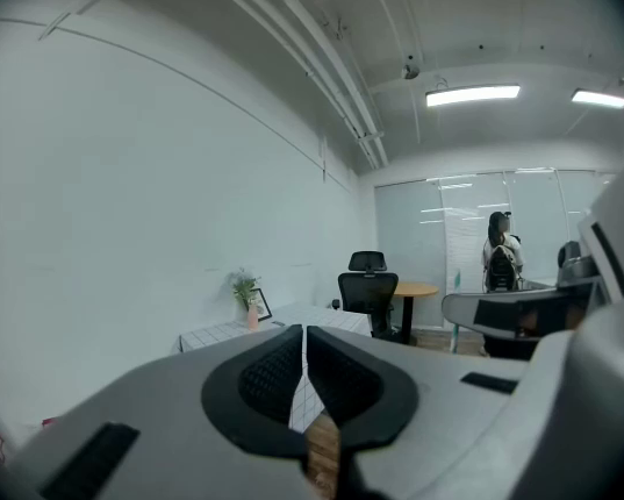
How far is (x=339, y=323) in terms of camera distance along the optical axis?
3.304ft

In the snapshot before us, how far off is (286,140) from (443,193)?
103.35 inches

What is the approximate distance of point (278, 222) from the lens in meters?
1.344

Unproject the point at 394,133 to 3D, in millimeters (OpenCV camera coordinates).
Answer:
(1638, -2257, 2849)

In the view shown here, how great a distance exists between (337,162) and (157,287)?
8.498 ft

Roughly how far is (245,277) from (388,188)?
2.970 metres

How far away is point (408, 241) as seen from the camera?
2760 mm

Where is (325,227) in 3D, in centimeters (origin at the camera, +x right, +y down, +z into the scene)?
(16.3, -26.3, 201.4)

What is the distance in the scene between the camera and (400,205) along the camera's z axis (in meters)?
2.838

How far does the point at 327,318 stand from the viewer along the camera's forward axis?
111.3 cm

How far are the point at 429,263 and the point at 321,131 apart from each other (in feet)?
8.462

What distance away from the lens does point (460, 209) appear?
2312 mm

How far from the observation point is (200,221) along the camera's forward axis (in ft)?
2.726

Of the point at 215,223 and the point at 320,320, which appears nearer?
the point at 215,223

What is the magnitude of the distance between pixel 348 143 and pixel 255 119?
231.3 centimetres

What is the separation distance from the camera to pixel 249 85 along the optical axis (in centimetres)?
104.6

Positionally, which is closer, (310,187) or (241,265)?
(241,265)

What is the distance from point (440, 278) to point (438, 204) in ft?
3.967

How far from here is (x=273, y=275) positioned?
1.297 meters

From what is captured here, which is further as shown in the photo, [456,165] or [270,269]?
[456,165]

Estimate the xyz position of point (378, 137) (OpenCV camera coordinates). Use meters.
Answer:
(0.965, -1.592, 2.155)

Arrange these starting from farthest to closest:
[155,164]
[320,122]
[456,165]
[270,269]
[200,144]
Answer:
[456,165], [320,122], [270,269], [200,144], [155,164]

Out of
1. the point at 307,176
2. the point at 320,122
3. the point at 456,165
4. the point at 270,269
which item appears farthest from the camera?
the point at 456,165
